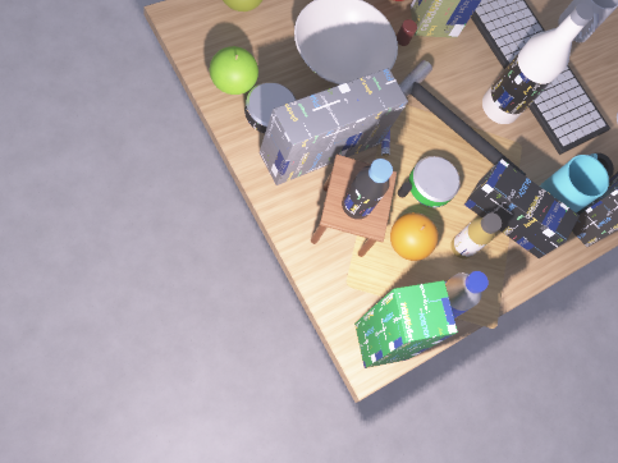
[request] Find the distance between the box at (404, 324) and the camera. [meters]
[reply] about 0.95m
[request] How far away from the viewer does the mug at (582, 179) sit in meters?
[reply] about 1.28m
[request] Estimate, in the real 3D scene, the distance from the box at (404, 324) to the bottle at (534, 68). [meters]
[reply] about 0.51m
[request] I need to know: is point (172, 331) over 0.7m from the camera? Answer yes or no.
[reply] yes
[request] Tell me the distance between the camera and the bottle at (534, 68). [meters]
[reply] about 1.18m
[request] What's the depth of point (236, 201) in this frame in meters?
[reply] about 1.94m
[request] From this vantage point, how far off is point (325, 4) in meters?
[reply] about 1.30m
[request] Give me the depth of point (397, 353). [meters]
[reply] about 1.05m
